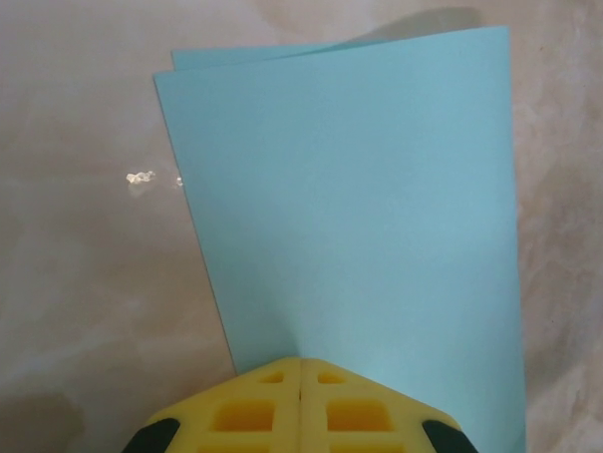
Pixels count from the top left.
1. How far from the camera would you say the spot at pixel column 373, row 26 is in inches? Digits only.
3.7
2. Give me the difference in range between the spot at pixel column 408, row 181 and the spot at pixel column 271, row 420, the first being farther. (in inches) Digits only.
1.3
3. Work out how far the spot at pixel column 482, row 389 is from the camera's viewpoint. (in inches) Digits only.
5.5
4. The spot at pixel column 26, row 296: less than 1.9 in from camera?
No
5. How far into the scene is the spot at pixel column 291, row 110, counting from the camera in inches? Digits only.
3.3
6. Let me know whether the spot at pixel column 138, row 307 is farther from the camera than 4.3 in.
No
